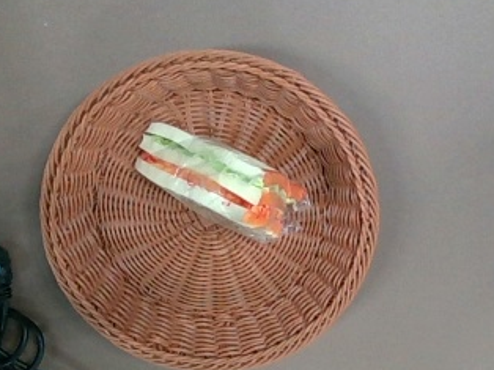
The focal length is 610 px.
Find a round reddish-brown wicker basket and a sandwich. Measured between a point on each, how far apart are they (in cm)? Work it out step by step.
Round reddish-brown wicker basket: pixel (104, 287), depth ≈ 57.5 cm
Sandwich: pixel (217, 180), depth ≈ 47.3 cm
Difference in the image plane ≈ 14.5 cm
Depth difference = 57.5 - 47.3 = 10.2 cm
Straight-line distance = sqrt(difference in the image plane^2 + depth difference^2) = sqrt(14.5^2 + 10.2^2) = 17.7 cm
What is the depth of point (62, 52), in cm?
54.6
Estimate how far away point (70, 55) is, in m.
0.546
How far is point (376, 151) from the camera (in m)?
0.569
